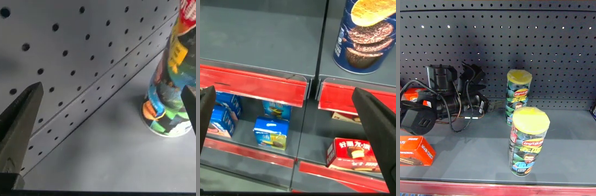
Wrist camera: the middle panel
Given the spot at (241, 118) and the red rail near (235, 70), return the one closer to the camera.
Should be the red rail near (235, 70).
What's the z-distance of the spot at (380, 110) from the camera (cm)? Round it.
I'd say 11 cm.
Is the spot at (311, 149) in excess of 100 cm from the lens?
nope
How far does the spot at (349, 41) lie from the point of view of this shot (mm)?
Depth: 243 mm.
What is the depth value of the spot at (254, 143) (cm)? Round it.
Estimated at 59 cm.
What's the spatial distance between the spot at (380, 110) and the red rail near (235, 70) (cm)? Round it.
Around 21 cm, point to point.
